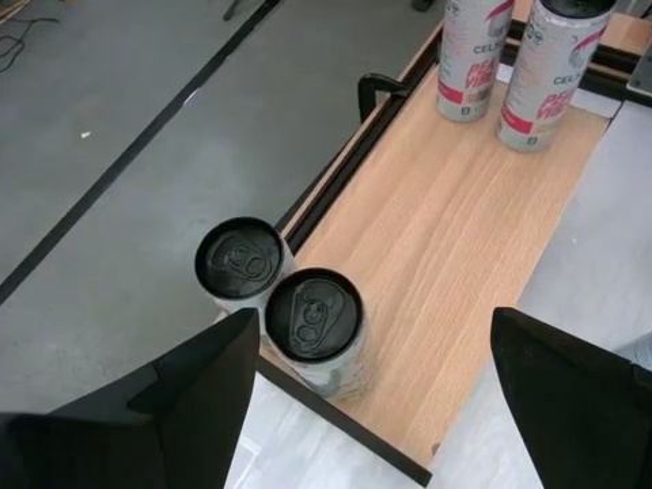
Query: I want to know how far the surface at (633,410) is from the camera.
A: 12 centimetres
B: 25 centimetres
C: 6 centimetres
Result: C
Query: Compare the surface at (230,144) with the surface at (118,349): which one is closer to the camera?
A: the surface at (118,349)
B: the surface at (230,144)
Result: A
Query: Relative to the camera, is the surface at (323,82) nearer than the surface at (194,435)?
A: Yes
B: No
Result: B
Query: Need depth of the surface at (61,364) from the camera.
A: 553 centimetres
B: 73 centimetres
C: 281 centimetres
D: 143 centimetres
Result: D
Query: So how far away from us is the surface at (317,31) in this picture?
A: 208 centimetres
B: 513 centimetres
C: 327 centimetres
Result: A
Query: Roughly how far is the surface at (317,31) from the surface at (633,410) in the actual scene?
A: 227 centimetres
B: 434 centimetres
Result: A
